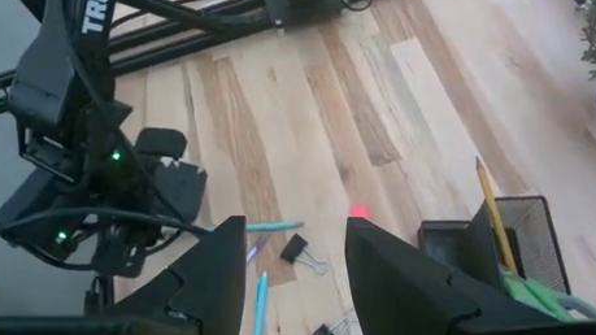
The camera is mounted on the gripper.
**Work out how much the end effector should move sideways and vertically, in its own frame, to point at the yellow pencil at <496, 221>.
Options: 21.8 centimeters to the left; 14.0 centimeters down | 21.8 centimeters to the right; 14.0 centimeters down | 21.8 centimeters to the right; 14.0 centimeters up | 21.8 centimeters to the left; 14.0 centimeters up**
21.8 centimeters to the right; 14.0 centimeters down

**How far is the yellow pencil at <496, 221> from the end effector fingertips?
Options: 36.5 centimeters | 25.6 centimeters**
36.5 centimeters

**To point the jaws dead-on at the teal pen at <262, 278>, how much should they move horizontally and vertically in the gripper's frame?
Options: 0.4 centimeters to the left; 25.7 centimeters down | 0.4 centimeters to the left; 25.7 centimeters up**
0.4 centimeters to the left; 25.7 centimeters down

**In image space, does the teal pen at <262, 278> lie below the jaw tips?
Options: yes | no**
yes

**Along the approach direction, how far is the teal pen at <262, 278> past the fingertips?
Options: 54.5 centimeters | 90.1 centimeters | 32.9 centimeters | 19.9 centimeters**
32.9 centimeters

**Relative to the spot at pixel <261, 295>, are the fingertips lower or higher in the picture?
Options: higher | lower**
higher

